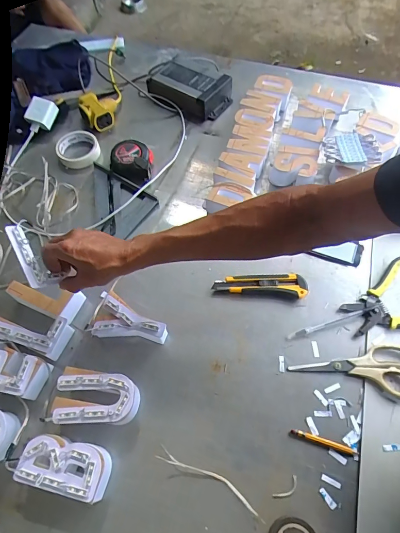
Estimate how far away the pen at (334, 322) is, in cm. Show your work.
Edges: (287, 339), (371, 309)
True size across the line of sight ≈ 14.5 cm
Size in the image = √((371 - 287)² + (339 - 309)²) = 89 px
Focal length ≈ 340 px
Distance = focal length × true size / size in the image = 340 × 14.5 / 89 = 55.4 cm
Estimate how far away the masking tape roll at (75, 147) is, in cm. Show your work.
Edges: (55, 150), (100, 150)
True size across the line of sight ≈ 10.1 cm
Size in the image = 100 - 55 = 45 px
Distance = focal length × true size / size in the image = 340 × 10.1 / 45 = 76.3 cm
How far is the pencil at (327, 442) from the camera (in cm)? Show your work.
Edges: (290, 430), (358, 454)
True size across the line of sight ≈ 10.2 cm
Size in the image = √((358 - 290)² + (454 - 430)²) = 72 px
Distance = focal length × true size / size in the image = 340 × 10.2 / 72 = 48.2 cm
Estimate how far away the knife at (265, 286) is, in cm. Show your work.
Edges: (214, 282), (308, 289)
True size across the line of sight ≈ 16.5 cm
Size in the image = √((308 - 214)² + (289 - 282)²) = 94 px
Distance = focal length × true size / size in the image = 340 × 16.5 / 94 = 59.7 cm
